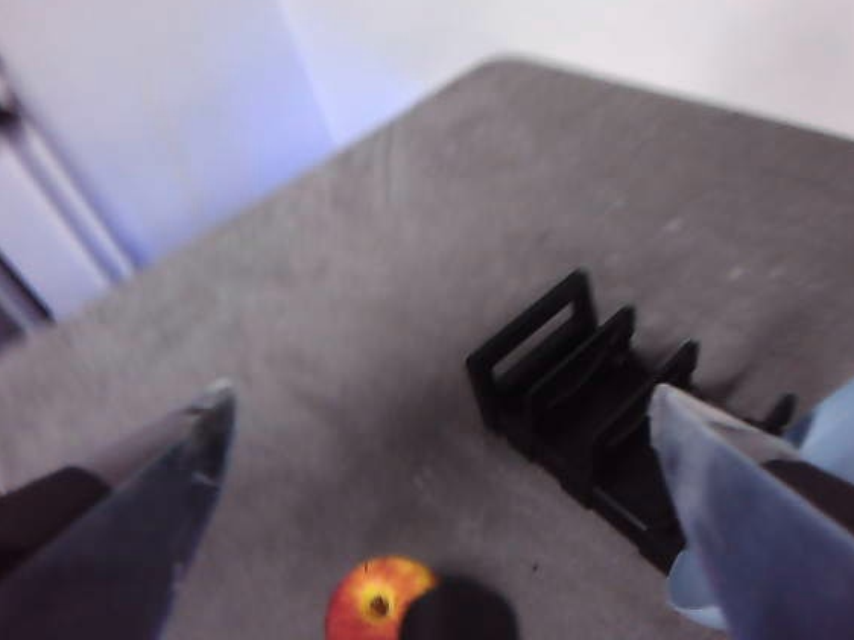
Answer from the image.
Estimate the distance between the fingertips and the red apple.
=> 0.298 meters away.
